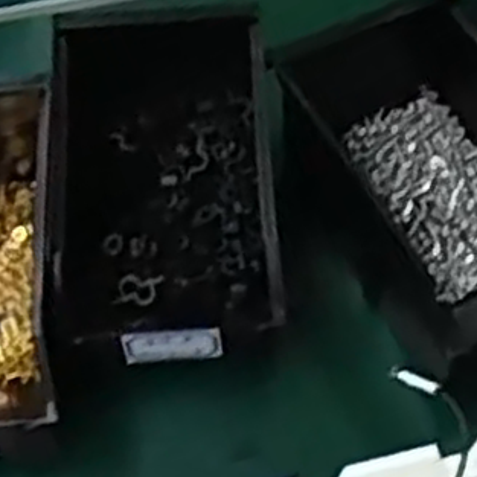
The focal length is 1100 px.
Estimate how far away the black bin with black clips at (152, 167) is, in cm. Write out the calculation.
Opposite edges: (172, 16), (169, 360)
Physical size ~ 16.5 cm
Apparent size = sqrt((172 - 169)**2 + (360 - 16)**2) = 344 px
Depth = focal length * physical size / apparent size = 1100 * 16.5 / 344 = 52.8 cm
